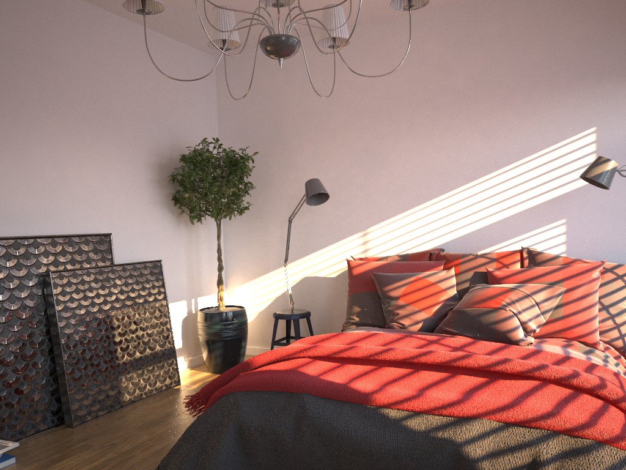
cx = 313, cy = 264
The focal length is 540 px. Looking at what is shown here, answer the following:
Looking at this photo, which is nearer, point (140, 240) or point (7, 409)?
point (7, 409)

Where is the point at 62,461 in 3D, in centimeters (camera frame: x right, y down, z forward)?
(-137, 108, 297)

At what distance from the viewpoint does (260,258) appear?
17.1ft

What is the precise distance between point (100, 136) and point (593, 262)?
3641 mm

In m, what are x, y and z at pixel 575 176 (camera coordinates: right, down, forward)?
(1.90, -0.64, 3.92)

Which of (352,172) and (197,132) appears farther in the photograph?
(197,132)

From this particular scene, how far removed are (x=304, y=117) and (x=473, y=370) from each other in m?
3.11

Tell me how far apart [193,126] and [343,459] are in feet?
11.8

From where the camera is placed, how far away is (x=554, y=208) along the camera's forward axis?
4.00 meters

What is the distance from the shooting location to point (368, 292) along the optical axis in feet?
13.0

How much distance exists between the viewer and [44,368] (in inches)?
136

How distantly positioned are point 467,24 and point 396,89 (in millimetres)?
708

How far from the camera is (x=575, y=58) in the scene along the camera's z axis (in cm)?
386

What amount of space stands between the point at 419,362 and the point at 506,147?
233 cm

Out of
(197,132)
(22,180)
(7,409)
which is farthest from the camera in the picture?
(197,132)

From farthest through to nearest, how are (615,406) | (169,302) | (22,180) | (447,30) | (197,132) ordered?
(197,132) > (169,302) > (447,30) > (22,180) > (615,406)

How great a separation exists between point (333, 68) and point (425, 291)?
221cm

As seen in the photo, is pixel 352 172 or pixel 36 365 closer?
pixel 36 365

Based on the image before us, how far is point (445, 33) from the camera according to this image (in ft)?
14.0

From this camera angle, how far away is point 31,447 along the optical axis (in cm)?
319

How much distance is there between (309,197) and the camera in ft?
14.0

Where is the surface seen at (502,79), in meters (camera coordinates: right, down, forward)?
(1.43, -1.40, 4.09)

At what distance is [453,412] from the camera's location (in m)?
2.20
